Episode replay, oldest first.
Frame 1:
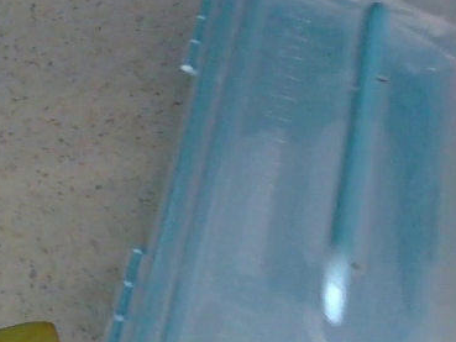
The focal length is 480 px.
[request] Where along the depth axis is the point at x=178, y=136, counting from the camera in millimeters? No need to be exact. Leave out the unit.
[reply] 322
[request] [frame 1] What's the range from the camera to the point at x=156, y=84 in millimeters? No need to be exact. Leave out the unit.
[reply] 326
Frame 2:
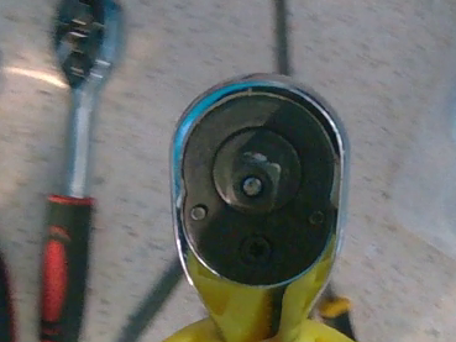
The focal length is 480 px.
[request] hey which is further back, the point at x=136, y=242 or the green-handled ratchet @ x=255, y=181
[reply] point at x=136, y=242
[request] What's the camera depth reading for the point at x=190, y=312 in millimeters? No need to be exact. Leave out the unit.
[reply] 224
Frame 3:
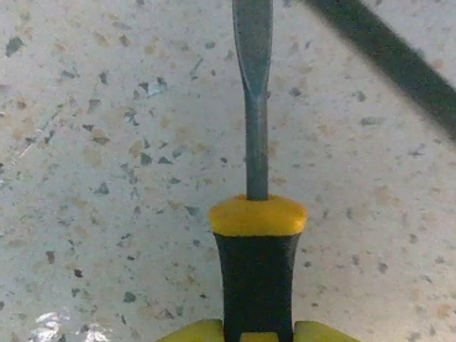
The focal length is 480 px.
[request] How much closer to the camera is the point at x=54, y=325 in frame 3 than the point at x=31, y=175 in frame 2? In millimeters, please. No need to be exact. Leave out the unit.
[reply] 85
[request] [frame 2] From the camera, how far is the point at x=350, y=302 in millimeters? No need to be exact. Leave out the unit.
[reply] 247
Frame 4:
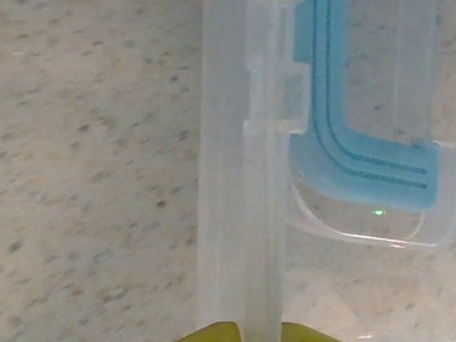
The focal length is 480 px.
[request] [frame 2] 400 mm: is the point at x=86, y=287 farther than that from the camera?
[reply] No.
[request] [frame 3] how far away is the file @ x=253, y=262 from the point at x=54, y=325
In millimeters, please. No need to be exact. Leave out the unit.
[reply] 59
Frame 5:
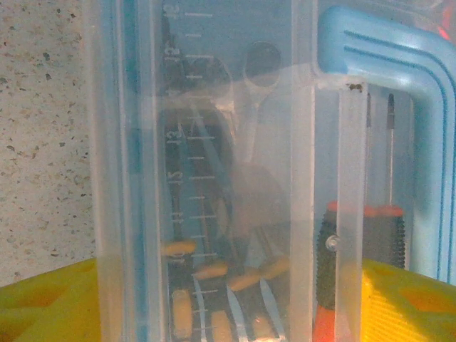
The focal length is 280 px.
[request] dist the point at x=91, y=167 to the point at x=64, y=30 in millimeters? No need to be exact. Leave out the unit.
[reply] 82
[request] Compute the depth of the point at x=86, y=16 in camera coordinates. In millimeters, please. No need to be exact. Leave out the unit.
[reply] 167
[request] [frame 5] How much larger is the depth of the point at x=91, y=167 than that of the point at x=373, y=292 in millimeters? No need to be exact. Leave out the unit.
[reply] 100
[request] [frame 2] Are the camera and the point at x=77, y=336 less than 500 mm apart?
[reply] Yes.
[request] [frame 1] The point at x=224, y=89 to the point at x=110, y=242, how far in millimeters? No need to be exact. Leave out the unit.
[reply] 131
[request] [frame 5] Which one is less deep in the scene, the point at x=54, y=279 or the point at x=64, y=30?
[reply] point at x=54, y=279
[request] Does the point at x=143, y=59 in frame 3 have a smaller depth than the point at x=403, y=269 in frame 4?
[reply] Yes.
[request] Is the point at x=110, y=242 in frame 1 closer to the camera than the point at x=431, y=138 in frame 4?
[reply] No.
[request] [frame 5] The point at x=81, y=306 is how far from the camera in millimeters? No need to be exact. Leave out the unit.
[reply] 69
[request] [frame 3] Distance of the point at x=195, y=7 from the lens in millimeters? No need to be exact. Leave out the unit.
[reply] 105
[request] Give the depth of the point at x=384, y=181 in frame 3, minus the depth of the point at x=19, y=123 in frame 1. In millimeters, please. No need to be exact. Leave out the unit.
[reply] -191
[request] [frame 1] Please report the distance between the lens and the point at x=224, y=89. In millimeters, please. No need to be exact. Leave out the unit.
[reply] 219
